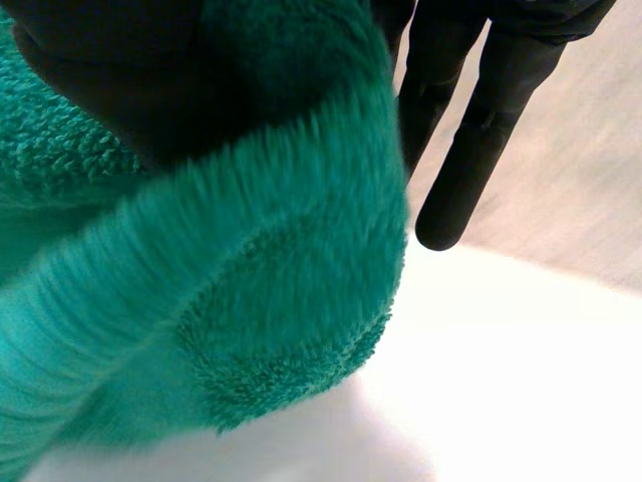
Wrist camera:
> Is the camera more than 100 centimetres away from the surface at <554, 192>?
No.
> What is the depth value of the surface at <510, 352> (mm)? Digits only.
330
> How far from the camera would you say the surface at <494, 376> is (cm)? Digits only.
29.6
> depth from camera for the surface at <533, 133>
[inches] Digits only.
20.4
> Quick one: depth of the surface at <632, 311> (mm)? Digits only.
493
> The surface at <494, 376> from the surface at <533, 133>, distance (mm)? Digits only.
361
